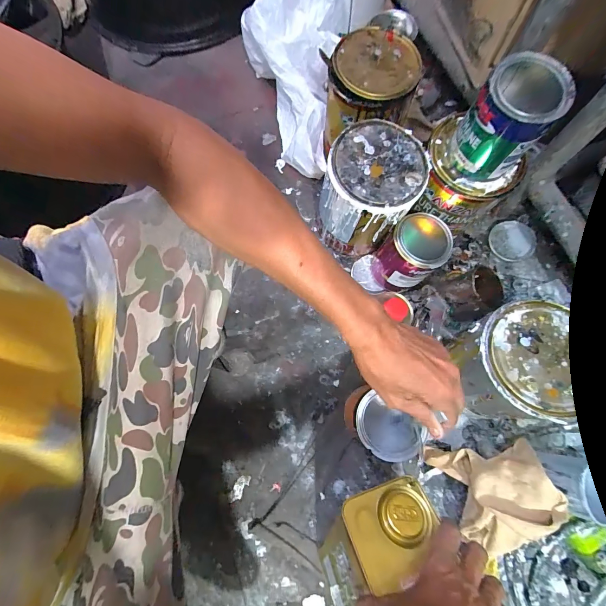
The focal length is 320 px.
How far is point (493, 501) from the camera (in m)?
0.44
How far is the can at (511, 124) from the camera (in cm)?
46.0
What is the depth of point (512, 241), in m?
0.69
